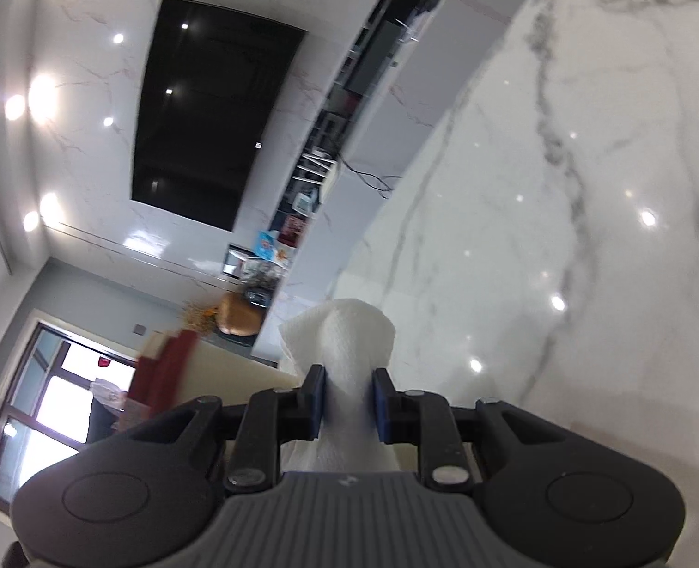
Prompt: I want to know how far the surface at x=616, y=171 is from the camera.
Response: 14 cm

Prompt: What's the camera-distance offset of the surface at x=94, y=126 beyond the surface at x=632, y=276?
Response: 137 cm

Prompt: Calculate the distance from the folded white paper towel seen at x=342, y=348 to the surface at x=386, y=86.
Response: 139 cm

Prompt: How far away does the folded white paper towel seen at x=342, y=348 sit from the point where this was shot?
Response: 13 cm

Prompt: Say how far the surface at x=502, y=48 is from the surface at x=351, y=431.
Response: 39 cm

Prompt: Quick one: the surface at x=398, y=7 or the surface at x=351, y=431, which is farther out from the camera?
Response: The surface at x=398, y=7

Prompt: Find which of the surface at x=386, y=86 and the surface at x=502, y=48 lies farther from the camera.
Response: The surface at x=386, y=86

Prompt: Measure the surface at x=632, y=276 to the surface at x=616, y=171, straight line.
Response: 6 cm

